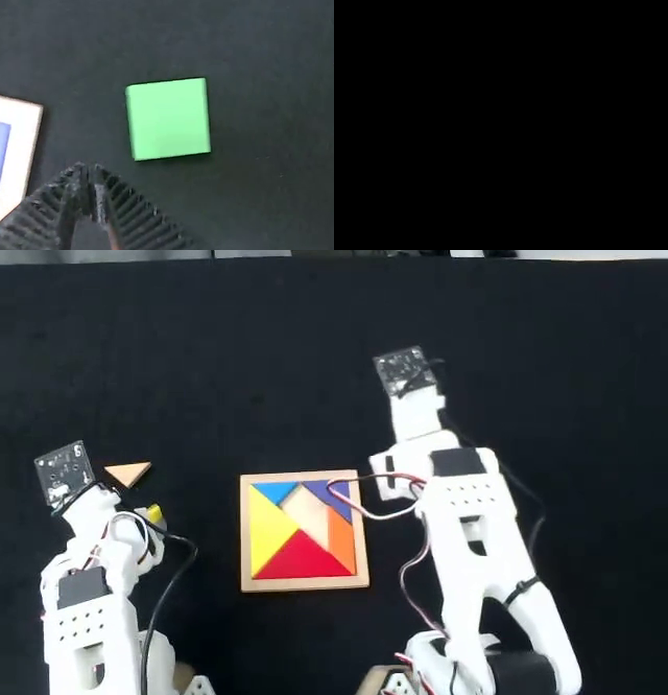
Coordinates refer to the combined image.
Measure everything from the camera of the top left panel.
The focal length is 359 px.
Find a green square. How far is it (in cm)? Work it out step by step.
Pixel: (169, 118)
Opposite edges: (165, 81), (172, 157)
Apparent size = √((172 - 165)² + (157 - 81)²) = 76 px
Actual size ≈ 3.6 cm
Depth = focal length · actual size / apparent size = 359 · 3.6 / 76 = 17.0 cm
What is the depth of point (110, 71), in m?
0.175
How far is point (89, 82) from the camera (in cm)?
17.6
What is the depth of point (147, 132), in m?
0.169
